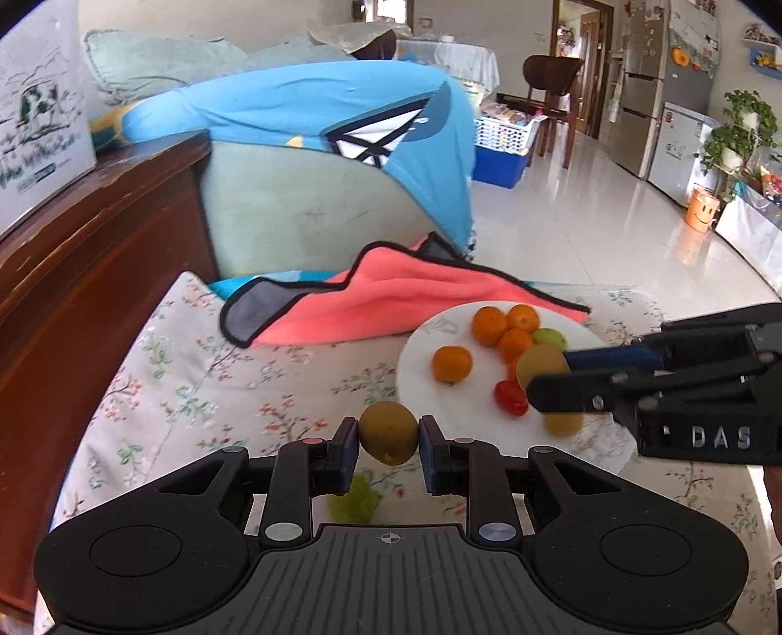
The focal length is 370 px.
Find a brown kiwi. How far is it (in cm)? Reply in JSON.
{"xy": [389, 433], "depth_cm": 13.8}
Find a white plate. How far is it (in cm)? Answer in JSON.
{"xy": [425, 352], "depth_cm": 29.9}
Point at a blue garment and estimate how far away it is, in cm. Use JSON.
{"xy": [318, 117], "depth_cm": 31.3}
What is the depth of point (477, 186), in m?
1.624
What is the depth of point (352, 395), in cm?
28.0
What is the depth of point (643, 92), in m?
1.913
